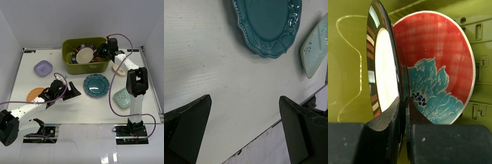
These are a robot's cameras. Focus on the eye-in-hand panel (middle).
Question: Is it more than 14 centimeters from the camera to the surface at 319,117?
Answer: No.

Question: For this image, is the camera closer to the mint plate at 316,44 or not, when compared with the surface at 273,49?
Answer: No.

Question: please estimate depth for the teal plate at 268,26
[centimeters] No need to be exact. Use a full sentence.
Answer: The range from the camera to the teal plate at 268,26 is 27 centimeters.

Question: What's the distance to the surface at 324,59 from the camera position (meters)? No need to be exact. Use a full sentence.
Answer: In camera coordinates, the surface at 324,59 has a depth of 0.56 meters.

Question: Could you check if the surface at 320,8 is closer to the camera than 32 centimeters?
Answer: No.

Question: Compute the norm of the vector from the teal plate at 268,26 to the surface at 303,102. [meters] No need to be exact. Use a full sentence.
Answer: The estimated distance from the surface at 303,102 to the teal plate at 268,26 is 0.34 meters.

